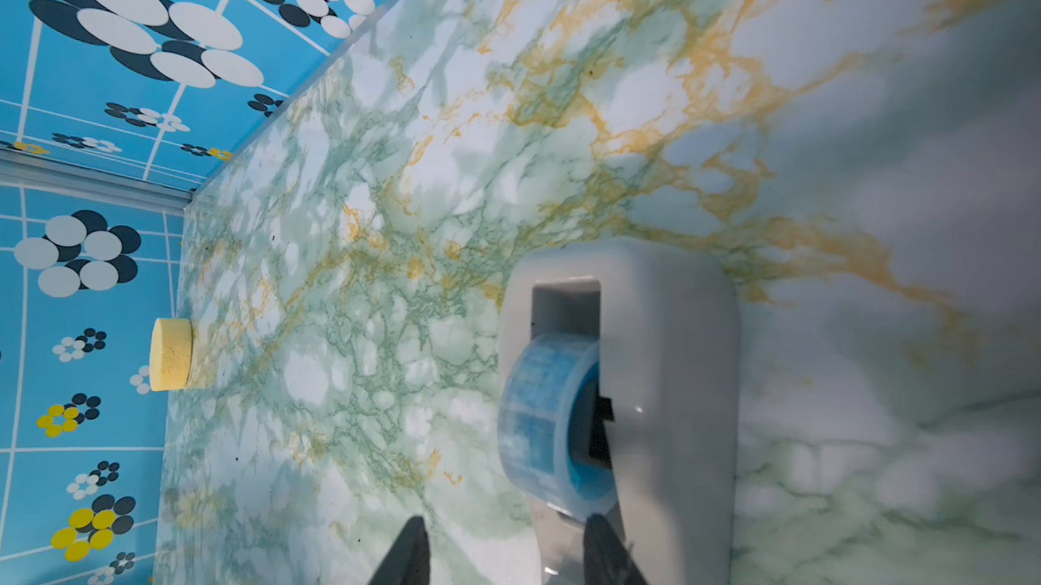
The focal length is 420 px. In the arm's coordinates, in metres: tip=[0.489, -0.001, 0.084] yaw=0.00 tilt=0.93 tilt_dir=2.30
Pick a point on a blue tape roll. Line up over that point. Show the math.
Blue tape roll: pixel (542, 419)
Going straight down, the gripper lands at: (635, 479)
Gap right in the picture ≈ 0.008 m (measured in the arm's xy plane; from this camera angle, the point appears left of the landing spot)
Gap up in the picture ≈ 0.024 m
Picture right, in the arm's axes = (cos(yaw), sin(yaw)) = (cos(0.00), sin(0.00)) = (1.000, 0.000)
Picture up, in the arm's axes = (-sin(yaw), cos(yaw)) = (0.000, 1.000)
Move = gap right × picture right + gap up × picture up = 0.008 × (1.000, 0.000) + 0.024 × (0.000, 1.000) = (0.008, 0.024) m
New position = tip + move = (0.489, -0.001) + (0.008, 0.024) = (0.497, 0.023) m
Length of the move = √(0.008² + 0.024²) = 0.025 m
Lined up before the move (within 0.02 m)? 0.025 ≥ 0.02, so no
